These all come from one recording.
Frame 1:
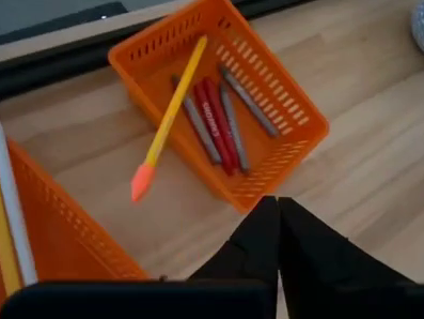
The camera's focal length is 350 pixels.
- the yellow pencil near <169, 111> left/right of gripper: left
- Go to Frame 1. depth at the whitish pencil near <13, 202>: 8 inches
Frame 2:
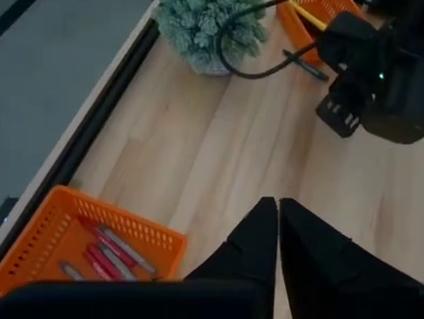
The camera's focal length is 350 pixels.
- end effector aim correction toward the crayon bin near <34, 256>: left by 9 inches and down by 6 inches
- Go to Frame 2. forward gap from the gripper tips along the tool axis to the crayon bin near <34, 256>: 8 inches
